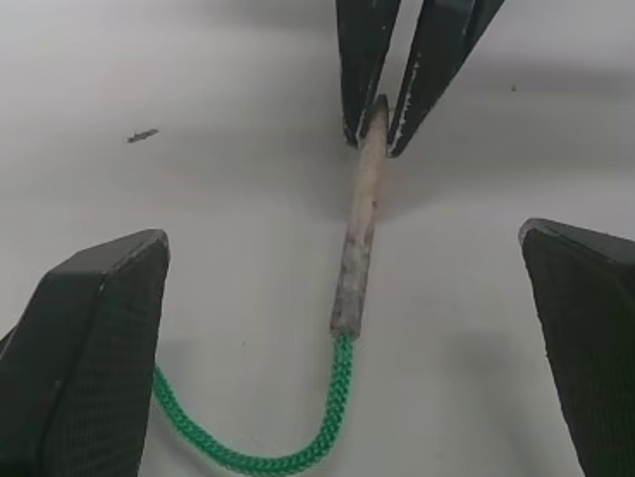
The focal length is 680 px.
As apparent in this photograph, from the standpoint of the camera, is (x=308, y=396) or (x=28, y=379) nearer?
(x=28, y=379)

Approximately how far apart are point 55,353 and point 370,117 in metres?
0.085

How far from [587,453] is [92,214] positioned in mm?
105

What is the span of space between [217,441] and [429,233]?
0.182 ft

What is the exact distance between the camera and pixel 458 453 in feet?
0.361

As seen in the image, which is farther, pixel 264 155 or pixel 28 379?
pixel 264 155

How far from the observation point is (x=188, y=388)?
0.385 ft

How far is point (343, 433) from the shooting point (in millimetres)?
112

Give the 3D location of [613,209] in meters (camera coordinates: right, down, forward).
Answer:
(0.059, -0.006, 0.139)

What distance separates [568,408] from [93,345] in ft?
0.192

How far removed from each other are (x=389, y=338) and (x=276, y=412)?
0.077ft

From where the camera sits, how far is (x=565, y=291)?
3.46 inches

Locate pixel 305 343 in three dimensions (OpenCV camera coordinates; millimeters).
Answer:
(-2, 18, 121)

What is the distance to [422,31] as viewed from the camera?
0.407 feet

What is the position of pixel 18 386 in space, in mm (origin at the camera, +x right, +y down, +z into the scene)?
(-27, 13, 60)

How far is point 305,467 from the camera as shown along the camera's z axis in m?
0.108

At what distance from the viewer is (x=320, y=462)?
0.361ft

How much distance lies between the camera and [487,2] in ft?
0.402

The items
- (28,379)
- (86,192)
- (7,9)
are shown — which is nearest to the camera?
(28,379)

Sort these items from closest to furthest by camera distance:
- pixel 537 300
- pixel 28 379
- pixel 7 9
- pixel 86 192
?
1. pixel 28 379
2. pixel 537 300
3. pixel 86 192
4. pixel 7 9

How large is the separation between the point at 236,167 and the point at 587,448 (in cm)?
9.2

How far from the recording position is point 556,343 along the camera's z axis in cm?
9.1
